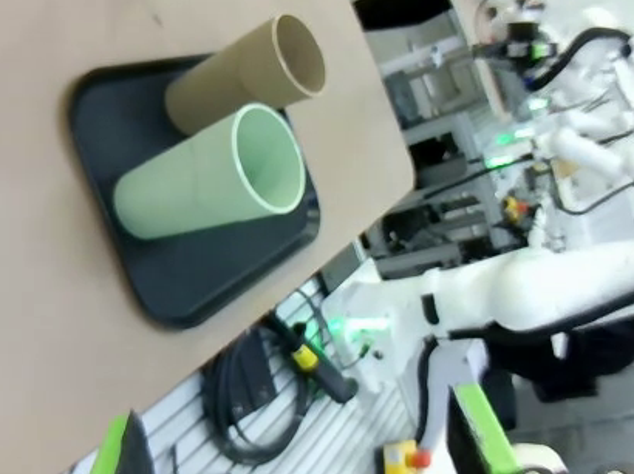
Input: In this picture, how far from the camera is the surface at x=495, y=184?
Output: 217.0 centimetres
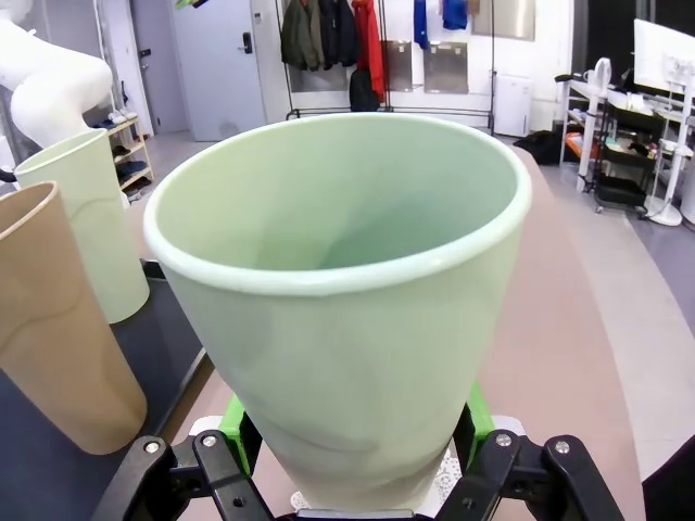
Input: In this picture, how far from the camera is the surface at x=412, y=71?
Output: 338.2 centimetres
